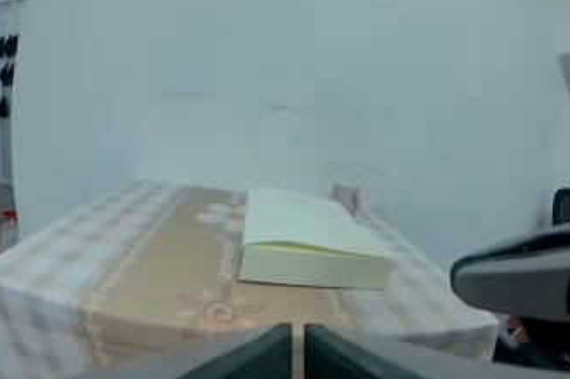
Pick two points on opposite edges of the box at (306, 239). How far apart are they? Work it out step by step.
Actual size ≈ 23.8 cm
Edge pixels: (241, 233), (387, 248)
Apparent size = √((387 − 241)² + (248 − 233)²) = 147 px
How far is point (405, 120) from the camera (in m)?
0.835
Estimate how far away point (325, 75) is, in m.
0.770
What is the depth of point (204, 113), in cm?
76.3
